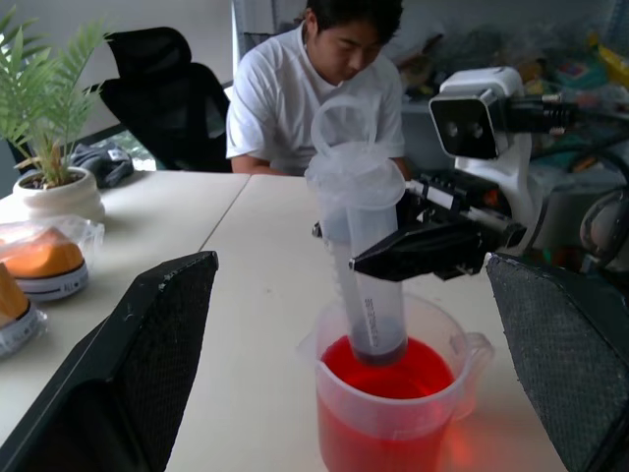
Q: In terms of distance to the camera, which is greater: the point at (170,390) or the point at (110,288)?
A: point at (110,288)
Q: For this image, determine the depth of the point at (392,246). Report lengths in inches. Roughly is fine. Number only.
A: 7
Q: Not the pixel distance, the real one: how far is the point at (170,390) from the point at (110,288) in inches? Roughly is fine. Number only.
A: 16
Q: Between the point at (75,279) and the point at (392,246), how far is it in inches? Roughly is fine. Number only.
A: 14
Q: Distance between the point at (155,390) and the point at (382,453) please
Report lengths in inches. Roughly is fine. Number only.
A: 7
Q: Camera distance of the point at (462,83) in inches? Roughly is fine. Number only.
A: 9
